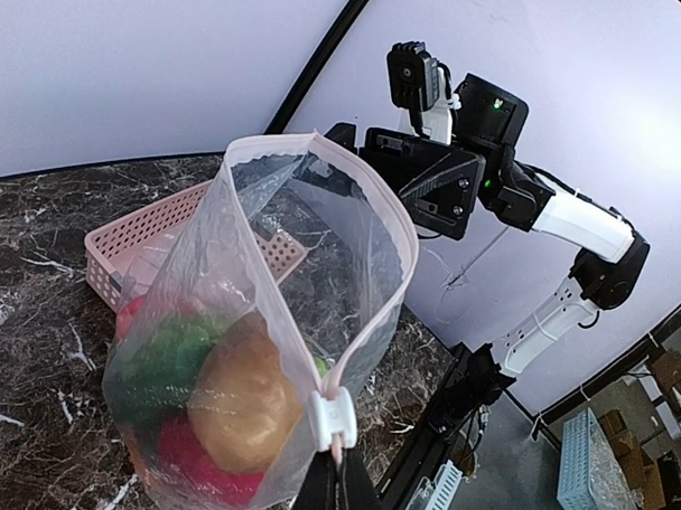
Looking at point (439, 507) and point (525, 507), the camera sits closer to point (439, 507).
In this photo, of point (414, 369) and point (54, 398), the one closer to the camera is point (54, 398).
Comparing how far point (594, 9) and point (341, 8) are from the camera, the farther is point (341, 8).
